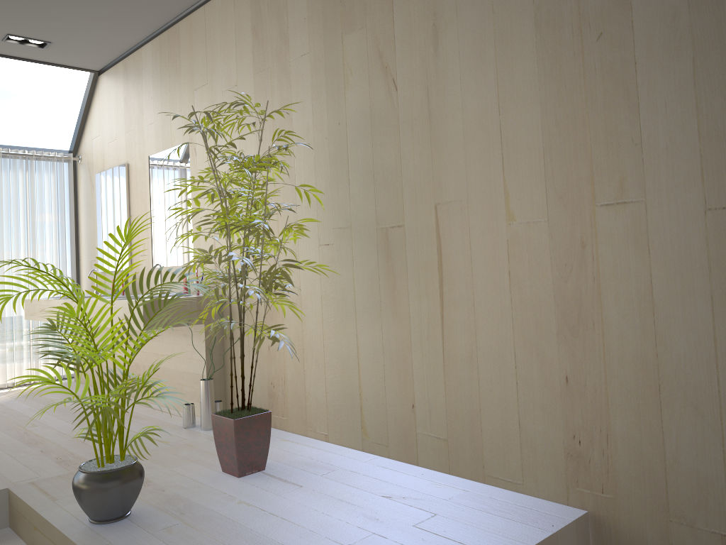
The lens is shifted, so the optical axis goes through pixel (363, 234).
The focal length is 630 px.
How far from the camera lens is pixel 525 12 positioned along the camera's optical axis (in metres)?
2.42

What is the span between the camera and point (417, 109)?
283 centimetres

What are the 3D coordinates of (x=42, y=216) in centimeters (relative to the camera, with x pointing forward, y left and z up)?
(567, 289, 16)

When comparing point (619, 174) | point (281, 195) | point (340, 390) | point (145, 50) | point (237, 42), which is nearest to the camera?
point (619, 174)

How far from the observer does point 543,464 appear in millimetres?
2373

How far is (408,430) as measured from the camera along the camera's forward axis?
288 cm

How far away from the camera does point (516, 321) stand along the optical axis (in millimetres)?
2456

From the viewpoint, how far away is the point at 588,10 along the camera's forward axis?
224cm

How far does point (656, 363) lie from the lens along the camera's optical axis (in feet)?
6.78

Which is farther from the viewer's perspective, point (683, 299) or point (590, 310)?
point (590, 310)

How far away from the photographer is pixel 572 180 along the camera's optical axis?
7.49 feet

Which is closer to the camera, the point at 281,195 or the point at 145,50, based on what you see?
the point at 281,195

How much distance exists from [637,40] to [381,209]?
1.33m

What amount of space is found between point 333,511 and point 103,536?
2.71 feet

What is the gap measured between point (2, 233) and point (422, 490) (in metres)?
4.55

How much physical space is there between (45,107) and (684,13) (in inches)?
616

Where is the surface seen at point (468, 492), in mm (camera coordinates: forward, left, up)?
(2474, -415, -1016)

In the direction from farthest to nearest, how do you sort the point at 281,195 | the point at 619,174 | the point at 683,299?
the point at 281,195 → the point at 619,174 → the point at 683,299

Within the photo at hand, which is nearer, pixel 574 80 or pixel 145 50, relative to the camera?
pixel 574 80

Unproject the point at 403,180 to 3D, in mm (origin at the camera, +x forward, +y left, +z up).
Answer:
(2893, -188, 250)

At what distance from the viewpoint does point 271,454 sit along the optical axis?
3127 mm

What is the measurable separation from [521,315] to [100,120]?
4506 mm

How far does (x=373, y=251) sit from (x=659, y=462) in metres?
1.50
